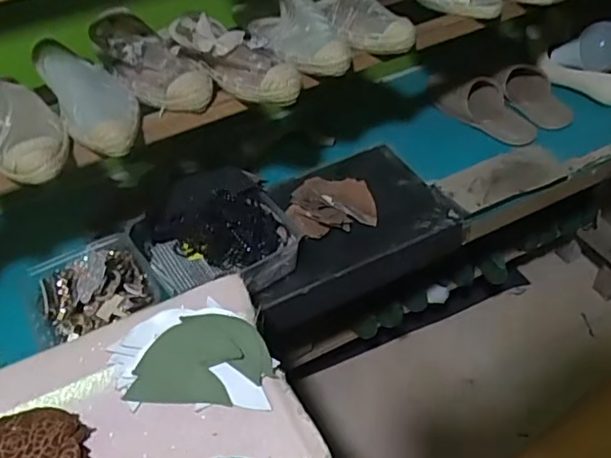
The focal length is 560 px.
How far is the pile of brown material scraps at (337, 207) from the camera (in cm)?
88.8
